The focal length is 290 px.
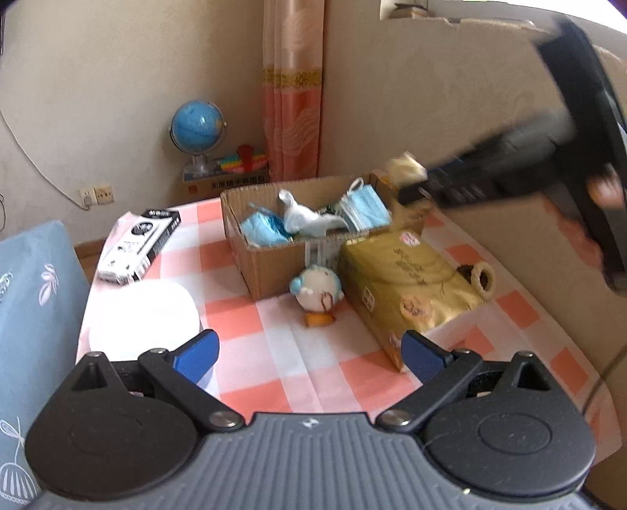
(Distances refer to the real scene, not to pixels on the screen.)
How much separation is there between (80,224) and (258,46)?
113.8 cm

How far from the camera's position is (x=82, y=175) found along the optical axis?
0.96 m

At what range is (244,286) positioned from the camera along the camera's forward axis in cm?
33.3

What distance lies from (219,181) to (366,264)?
899 millimetres

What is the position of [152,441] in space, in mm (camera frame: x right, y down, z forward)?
(-34, 38, 47)

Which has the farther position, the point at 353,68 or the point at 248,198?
the point at 353,68

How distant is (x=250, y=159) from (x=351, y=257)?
3.150ft

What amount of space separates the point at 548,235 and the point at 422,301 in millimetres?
248

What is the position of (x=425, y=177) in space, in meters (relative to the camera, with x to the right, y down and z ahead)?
(0.094, -0.071, 0.220)

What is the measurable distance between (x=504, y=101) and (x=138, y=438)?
49.7cm

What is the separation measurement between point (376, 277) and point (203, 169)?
1005 mm

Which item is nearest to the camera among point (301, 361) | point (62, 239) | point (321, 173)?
point (301, 361)

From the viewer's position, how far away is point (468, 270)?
1.130 feet

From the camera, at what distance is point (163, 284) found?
0.23 meters

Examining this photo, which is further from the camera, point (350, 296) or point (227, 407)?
point (350, 296)

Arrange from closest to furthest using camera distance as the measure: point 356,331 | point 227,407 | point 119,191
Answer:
point 227,407 < point 356,331 < point 119,191

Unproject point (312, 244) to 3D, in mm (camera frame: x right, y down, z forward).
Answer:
(2, -19, 294)

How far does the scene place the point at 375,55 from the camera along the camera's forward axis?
54.3 centimetres

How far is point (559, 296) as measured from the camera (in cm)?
29.5

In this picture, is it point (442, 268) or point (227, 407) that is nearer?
point (227, 407)

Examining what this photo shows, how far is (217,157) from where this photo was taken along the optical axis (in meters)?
1.18

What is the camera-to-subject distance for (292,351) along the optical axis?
269 millimetres

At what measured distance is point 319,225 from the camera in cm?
36.0
